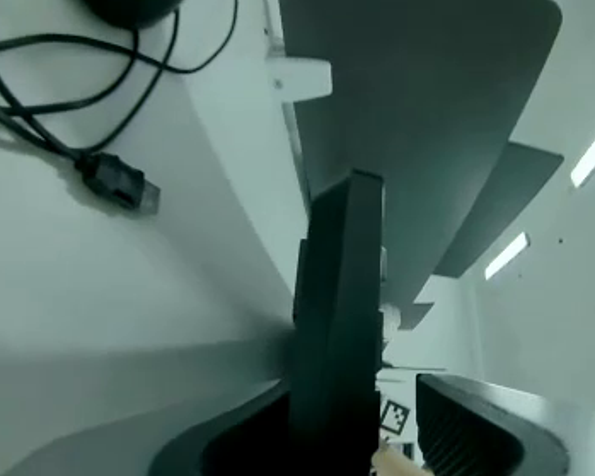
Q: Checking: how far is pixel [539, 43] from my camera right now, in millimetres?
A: 129 mm
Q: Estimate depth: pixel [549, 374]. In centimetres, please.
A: 208.7 cm
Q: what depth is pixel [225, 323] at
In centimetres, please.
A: 18.3 cm
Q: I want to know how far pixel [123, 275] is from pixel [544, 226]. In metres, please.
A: 4.238 m
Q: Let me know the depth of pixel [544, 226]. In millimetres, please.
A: 2556 mm
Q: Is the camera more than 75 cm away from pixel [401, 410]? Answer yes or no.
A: No
